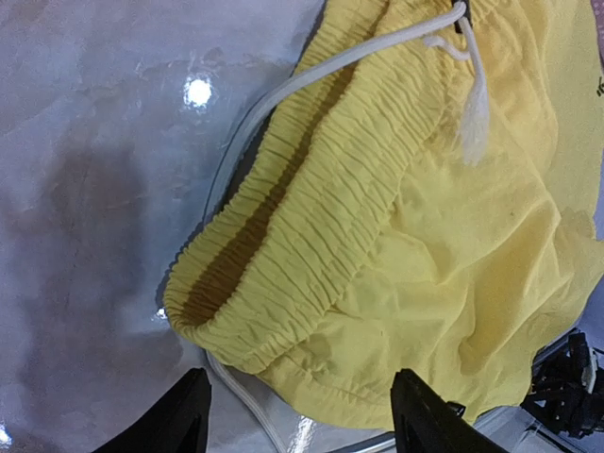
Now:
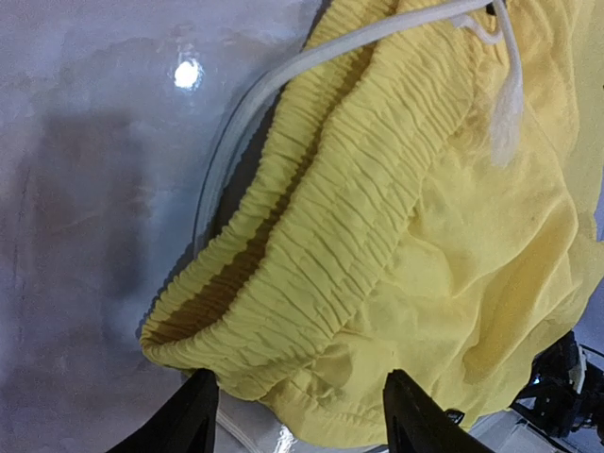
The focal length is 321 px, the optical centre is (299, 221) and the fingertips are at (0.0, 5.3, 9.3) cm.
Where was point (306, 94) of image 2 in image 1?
[296, 106]
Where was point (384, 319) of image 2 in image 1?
[369, 299]
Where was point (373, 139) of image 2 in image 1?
[356, 143]
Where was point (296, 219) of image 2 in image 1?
[291, 207]
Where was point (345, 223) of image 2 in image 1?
[332, 212]
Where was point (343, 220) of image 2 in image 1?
[330, 210]
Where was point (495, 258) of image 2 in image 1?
[475, 250]
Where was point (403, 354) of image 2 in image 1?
[391, 334]
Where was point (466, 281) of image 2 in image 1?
[449, 271]
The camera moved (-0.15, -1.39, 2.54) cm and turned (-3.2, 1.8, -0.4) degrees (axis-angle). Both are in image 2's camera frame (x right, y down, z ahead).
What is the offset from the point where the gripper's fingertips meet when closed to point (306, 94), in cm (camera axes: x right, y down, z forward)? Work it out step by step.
Match in image 1: (296, 106)
Lens distortion: too large to triangulate
Depth by eye ≈ 9.1 cm
Right of the camera ≈ 0.2 cm
Down from the camera ≈ -3.8 cm
From the fingertips = (right, down, depth) - fingertips = (0.2, -3.8, 9.1) - (0.0, 5.3, 9.3) = (0.2, -9.1, -0.2) cm
Between the fingers? no
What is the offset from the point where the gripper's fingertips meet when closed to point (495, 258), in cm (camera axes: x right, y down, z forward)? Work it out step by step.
Match in image 1: (475, 250)
Lens distortion: large, but it mostly cancels out here
Without the rotation = (475, 250) rotated by (3.2, -1.8, 0.4) degrees = (461, 233)
Parallax in x = 461 - 495 = -34 px
Pixels from centre = 461 - 299 = 162 px
Depth = (focal length × move right - pixels from centre × move ahead) / parallax = (321 × (-0.15) - 162 × 2.54) / (-34) = (-48.15 - 411.48) / (-34) = -459.63 / (-34) = 13.5 cm
Right of the camera ≈ 9.5 cm
Down from the camera ≈ 1.8 cm
From the fingertips = (right, down, depth) - fingertips = (9.5, 1.8, 13.5) - (0.0, 5.3, 9.3) = (9.5, -3.5, 4.2) cm
Between the fingers? no
